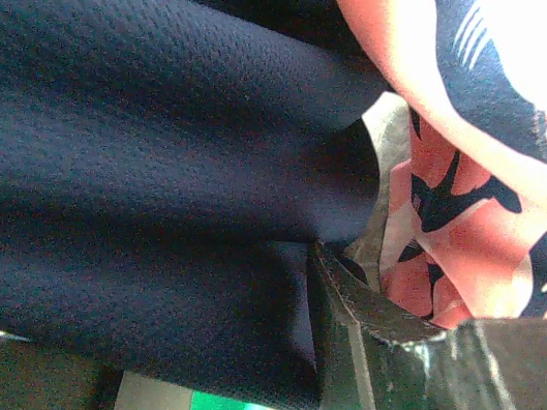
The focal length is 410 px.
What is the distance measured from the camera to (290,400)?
0.392ft

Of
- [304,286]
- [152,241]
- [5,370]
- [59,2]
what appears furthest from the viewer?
[304,286]

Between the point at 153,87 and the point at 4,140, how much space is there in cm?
2.9

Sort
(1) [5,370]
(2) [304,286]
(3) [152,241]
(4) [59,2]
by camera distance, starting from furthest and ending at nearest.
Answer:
(2) [304,286] > (3) [152,241] > (4) [59,2] > (1) [5,370]

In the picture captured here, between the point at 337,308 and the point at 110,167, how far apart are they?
0.184 ft

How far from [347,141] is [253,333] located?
7.7 centimetres

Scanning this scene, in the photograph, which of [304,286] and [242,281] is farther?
[304,286]

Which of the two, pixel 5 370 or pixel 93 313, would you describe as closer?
pixel 5 370

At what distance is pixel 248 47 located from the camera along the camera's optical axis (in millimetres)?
96

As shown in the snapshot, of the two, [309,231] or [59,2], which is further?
[309,231]

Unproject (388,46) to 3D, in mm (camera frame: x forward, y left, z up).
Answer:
(111, -32, 44)

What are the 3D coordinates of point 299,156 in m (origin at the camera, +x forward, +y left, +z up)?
(0.128, -0.008, 0.015)

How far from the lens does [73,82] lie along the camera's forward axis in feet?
0.25

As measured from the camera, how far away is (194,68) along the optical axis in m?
0.09

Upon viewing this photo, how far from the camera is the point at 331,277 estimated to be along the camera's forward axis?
0.346 feet

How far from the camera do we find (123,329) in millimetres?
72

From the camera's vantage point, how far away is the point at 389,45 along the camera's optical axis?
0.11 m

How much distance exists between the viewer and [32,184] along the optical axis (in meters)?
0.08

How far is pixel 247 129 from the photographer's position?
0.356 ft

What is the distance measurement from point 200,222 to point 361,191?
0.07m

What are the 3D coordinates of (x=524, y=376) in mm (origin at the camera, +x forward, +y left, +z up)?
(31, -19, -13)

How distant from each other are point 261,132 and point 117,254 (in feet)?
0.17

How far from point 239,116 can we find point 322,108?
0.03 metres
